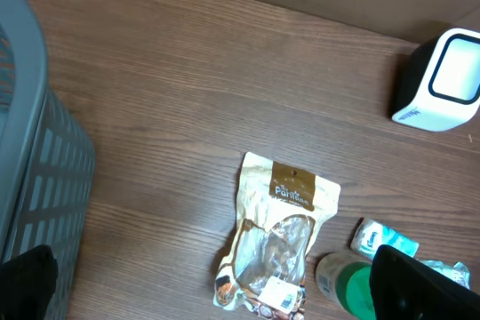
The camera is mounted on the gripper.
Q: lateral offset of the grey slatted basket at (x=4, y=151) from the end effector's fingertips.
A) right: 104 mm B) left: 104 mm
B)
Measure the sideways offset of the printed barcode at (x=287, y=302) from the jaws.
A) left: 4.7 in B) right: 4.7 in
B)
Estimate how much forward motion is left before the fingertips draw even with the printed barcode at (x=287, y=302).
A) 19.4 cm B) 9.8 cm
A)
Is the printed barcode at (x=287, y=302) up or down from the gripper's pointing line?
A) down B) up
A)
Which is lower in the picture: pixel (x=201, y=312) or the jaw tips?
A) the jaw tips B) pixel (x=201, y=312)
B)
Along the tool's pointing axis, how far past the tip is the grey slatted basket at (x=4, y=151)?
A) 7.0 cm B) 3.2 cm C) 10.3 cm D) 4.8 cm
A)
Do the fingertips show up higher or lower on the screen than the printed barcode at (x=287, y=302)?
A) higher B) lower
A)
